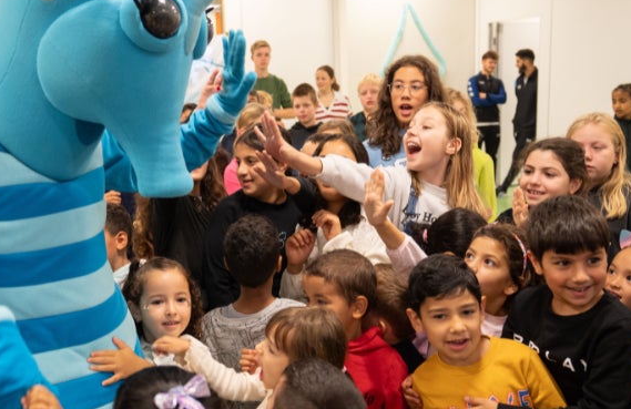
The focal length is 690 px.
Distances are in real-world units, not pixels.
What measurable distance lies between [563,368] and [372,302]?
23.2 inches

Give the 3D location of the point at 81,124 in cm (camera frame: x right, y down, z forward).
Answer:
(-47, -16, 134)

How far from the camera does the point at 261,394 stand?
198 centimetres

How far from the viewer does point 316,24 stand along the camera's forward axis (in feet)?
31.7

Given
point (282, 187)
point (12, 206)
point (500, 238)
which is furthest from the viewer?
point (282, 187)

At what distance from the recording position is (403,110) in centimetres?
338

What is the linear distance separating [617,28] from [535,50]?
147cm

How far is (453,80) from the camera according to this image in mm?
10642

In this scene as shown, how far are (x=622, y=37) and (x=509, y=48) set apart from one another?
2.31 m

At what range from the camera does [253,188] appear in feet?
9.17

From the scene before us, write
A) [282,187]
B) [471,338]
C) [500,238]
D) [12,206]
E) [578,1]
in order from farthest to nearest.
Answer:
[578,1] > [282,187] > [500,238] > [471,338] > [12,206]

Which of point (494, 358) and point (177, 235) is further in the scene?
point (177, 235)

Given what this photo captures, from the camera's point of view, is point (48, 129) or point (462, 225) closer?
point (48, 129)

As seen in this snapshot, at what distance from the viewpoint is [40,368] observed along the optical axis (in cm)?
128

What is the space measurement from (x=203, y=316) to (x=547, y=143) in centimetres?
157

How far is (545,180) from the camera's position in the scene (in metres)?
2.85

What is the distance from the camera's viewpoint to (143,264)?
225 cm

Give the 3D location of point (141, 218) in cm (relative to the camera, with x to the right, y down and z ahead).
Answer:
(-78, 6, 300)

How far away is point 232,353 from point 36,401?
124cm

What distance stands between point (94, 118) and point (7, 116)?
17 centimetres

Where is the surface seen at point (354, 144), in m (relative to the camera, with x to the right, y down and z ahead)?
(0.18, -0.28, 3.27)

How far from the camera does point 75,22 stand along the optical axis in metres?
1.21

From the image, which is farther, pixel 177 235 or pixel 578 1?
pixel 578 1
